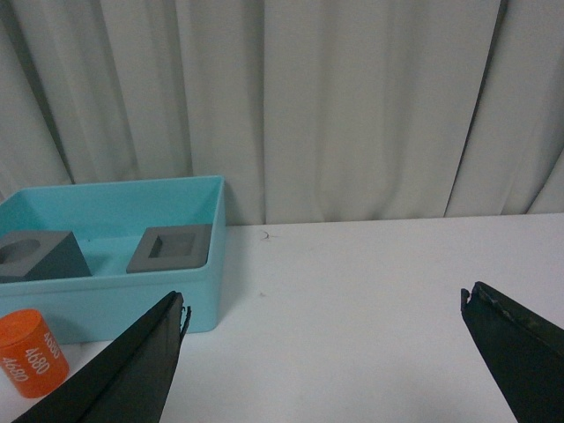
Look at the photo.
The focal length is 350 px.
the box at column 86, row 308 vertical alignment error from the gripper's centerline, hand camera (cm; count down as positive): 20.6
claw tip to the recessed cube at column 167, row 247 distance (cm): 37.9
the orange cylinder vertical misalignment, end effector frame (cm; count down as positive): 21.9
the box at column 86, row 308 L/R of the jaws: left
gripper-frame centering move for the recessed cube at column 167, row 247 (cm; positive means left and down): (15.5, 18.8)
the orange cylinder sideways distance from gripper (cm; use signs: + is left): 24.6
